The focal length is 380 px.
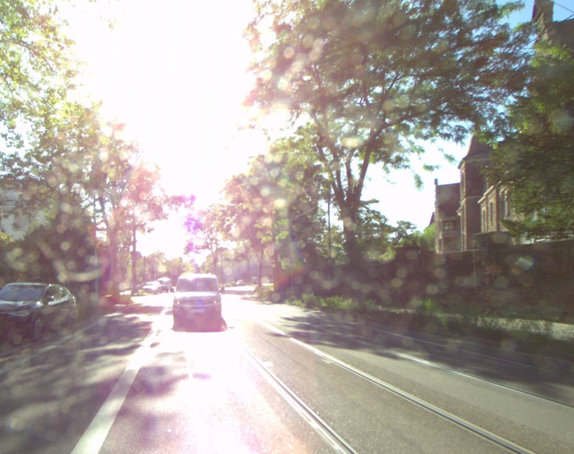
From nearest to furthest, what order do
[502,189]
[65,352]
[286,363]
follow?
[286,363], [65,352], [502,189]

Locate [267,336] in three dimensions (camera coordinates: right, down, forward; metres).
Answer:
(-0.64, 3.16, 10.80)

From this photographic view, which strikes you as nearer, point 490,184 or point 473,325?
point 473,325

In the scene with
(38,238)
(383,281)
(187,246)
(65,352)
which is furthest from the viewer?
(187,246)

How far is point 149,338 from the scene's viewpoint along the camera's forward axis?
10171 millimetres

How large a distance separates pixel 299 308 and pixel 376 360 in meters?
13.4

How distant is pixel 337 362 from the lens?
760 centimetres

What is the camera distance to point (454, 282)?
16080 millimetres

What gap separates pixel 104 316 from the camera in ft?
56.0

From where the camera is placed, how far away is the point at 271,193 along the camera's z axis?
992 inches

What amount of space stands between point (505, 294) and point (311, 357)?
8517 millimetres

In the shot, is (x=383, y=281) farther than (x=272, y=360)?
Yes

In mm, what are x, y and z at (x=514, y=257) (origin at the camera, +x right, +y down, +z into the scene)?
(6748, 1086, 13755)

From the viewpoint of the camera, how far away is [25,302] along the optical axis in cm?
896

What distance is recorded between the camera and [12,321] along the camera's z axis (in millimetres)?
8028

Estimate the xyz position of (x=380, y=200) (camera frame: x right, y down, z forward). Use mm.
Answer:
(9642, -2671, 47047)

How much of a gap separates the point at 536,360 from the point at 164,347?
7.74 m

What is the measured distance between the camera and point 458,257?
16.0 meters

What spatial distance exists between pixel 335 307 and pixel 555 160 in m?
9.00

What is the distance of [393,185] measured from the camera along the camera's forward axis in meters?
21.1

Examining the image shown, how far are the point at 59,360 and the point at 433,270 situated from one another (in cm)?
1476

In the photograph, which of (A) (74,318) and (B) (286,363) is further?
(A) (74,318)

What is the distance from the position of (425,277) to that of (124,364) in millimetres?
14003
